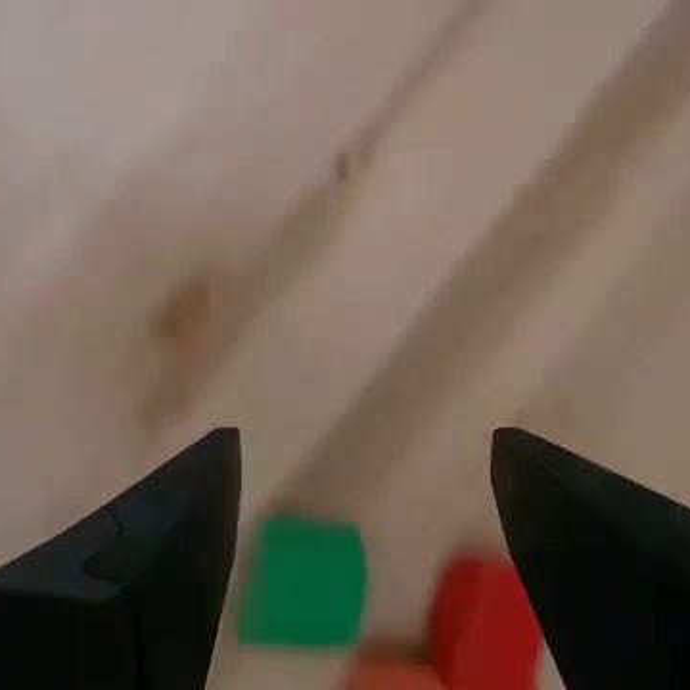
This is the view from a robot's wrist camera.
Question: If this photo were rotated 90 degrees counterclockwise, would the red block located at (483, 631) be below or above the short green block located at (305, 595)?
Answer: Above.

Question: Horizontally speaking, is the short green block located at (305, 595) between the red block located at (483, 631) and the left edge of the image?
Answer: Yes.

